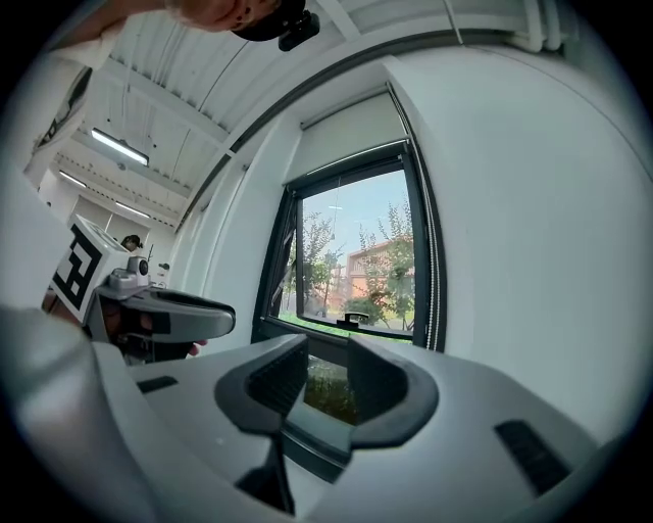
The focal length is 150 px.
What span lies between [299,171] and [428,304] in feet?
2.999

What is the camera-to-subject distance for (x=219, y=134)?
126.4cm

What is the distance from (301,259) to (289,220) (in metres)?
0.254

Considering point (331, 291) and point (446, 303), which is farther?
point (331, 291)

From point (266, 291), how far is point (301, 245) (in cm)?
35.0

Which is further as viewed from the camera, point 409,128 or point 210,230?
point 210,230

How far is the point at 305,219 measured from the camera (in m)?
0.965

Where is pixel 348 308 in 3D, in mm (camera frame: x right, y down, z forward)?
(102, 252, 740)

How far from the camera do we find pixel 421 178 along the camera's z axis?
44.7cm

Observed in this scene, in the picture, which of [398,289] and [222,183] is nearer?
[398,289]

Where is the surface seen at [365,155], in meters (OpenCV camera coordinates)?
(0.174, -0.475, 0.622)

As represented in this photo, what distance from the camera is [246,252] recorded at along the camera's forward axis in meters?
0.683

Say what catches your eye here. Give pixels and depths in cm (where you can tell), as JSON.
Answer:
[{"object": "white blind", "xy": [347, 132], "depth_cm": 73.4}, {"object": "chain", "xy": [434, 258]}]

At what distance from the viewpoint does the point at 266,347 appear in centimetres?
7.4

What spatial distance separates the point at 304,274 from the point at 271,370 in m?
0.863

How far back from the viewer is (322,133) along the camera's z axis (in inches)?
34.25

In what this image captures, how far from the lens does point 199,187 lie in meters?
2.052

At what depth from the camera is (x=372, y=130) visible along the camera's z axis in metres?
0.635
